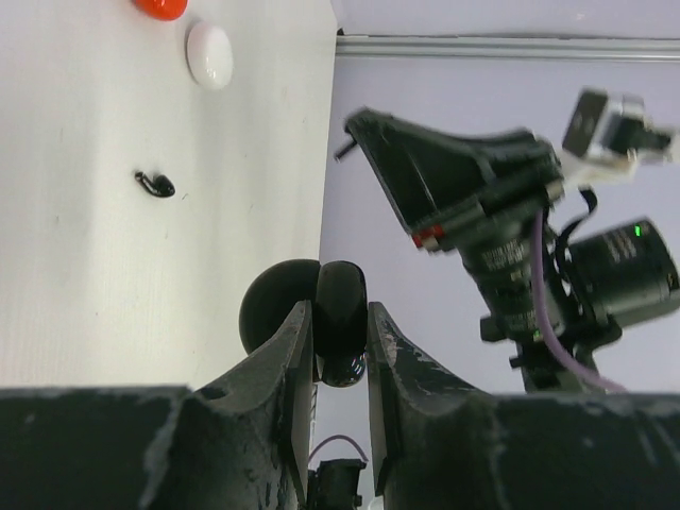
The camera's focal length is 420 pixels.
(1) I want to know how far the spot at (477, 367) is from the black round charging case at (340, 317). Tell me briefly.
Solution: ~31.0 in
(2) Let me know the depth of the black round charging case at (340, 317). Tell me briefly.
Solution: 5.5 in from the camera.
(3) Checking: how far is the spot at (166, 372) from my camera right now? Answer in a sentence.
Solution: Its depth is about 12.8 in.
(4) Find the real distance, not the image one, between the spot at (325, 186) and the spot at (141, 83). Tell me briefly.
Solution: Roughly 24.7 in in a straight line.
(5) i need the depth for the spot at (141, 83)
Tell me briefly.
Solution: 10.5 in or so.
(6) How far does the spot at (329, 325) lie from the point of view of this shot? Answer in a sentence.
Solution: That's 5.4 in.
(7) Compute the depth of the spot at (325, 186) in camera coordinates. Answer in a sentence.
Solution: It's roughly 35.0 in from the lens.
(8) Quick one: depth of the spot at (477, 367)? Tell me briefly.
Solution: Close to 33.3 in.
